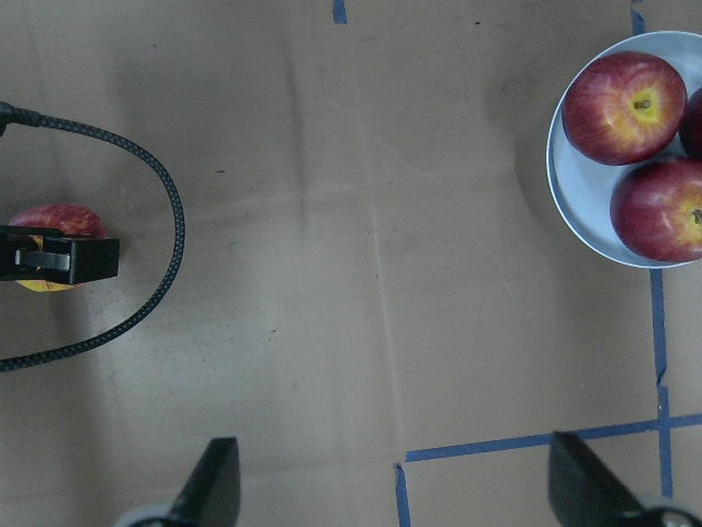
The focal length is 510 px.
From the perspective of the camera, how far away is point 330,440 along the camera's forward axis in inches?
17.55

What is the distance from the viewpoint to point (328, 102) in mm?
413

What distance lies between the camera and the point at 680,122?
0.35 meters

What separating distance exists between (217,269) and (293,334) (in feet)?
0.28

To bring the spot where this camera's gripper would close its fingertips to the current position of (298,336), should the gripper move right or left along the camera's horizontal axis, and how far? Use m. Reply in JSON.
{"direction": "left", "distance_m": 0.061}

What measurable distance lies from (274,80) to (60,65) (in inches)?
6.86

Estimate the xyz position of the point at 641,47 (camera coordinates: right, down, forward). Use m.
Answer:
(0.221, -0.165, 0.393)

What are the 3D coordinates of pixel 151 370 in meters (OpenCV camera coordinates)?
(-0.178, 0.096, 0.438)

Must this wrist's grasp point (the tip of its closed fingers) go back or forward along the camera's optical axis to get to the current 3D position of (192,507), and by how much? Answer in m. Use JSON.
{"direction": "back", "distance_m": 0.049}

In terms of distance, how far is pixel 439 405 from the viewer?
44.2 centimetres

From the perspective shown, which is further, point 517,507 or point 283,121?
point 517,507

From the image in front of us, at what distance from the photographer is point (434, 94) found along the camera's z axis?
0.41 meters

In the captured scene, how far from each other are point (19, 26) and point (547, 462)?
22.69 inches

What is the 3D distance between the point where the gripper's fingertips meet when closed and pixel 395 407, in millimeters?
292

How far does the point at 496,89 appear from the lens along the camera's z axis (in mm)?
411

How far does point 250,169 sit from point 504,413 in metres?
0.30

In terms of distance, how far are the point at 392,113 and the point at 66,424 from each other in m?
0.39

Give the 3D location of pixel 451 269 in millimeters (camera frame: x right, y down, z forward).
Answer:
(79, 8, 429)

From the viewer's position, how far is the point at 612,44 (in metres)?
0.41

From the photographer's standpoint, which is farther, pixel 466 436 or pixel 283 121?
pixel 466 436

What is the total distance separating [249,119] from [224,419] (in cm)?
25.8

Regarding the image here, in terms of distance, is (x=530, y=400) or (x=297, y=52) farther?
(x=530, y=400)

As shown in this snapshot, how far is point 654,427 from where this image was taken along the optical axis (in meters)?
0.44

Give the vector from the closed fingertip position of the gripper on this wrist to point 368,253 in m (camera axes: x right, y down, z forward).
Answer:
(-0.002, -0.066, 0.267)

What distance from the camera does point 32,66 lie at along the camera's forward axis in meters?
0.41
